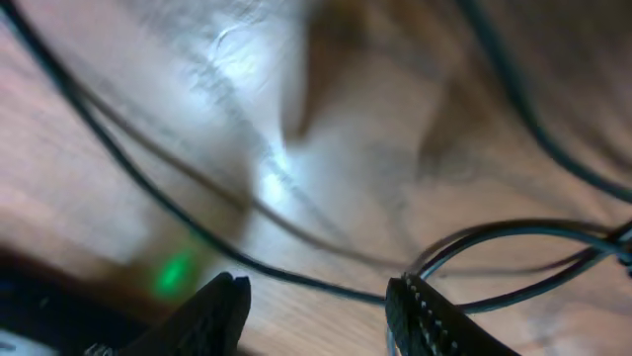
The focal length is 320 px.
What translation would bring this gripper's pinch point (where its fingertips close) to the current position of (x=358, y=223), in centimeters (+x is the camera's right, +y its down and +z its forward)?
(1.8, -1.4, 4.2)

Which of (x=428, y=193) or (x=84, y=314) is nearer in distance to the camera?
(x=428, y=193)

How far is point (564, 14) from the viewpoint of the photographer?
0.089 metres

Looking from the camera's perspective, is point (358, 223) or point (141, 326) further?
point (141, 326)

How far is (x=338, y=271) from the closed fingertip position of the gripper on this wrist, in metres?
0.061

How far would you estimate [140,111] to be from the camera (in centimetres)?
11.4

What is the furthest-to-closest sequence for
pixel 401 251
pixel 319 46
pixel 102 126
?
pixel 401 251, pixel 102 126, pixel 319 46

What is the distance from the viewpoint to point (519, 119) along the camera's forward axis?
0.350 feet

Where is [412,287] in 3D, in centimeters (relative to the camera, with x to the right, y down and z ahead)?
(2.5, 2.9, 8.6)

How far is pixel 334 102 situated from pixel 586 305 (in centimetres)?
16.3

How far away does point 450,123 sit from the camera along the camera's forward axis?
10.9 centimetres

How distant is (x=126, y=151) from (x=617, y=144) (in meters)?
0.178

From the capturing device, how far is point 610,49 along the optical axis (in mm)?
93

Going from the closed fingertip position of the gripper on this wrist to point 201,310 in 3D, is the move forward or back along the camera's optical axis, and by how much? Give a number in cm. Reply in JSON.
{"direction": "back", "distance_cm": 2.3}

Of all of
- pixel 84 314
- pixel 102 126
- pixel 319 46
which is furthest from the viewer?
pixel 84 314

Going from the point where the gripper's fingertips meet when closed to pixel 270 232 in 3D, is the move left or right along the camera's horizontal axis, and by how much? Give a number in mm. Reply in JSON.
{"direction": "left", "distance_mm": 21}

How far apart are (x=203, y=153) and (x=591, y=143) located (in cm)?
13.9

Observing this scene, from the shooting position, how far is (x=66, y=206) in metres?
0.142

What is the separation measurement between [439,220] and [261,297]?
10.0 centimetres

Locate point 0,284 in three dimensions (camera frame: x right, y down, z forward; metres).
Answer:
(-0.160, 0.053, 0.160)

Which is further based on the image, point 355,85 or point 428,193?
point 428,193

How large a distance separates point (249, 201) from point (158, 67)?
0.059 m

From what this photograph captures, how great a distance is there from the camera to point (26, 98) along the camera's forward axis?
0.374ft

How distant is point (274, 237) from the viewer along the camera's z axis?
0.475 ft

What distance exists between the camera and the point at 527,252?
0.140 metres

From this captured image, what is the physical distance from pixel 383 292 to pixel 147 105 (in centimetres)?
13.4

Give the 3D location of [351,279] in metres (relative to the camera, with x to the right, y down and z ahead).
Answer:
(0.016, 0.049, 0.157)
